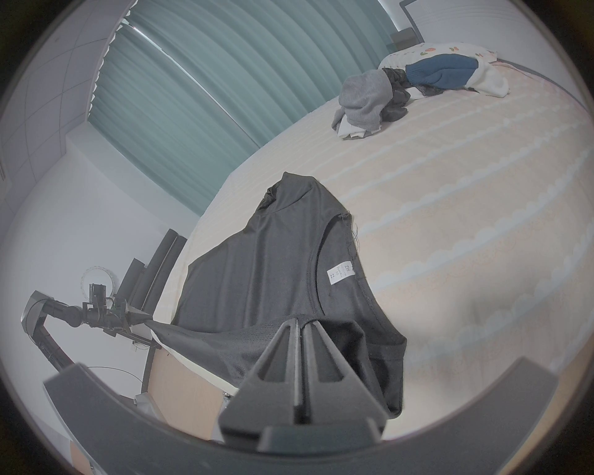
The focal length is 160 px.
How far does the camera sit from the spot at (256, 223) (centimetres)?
Approximately 38.3 cm

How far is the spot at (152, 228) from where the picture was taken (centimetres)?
Approximately 175.8 cm

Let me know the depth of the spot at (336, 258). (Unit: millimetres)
Approximately 204 mm

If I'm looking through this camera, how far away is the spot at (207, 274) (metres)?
Approximately 0.430 m

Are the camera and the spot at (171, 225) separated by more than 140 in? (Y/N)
N

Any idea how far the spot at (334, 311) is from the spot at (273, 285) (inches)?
Approximately 4.4 in

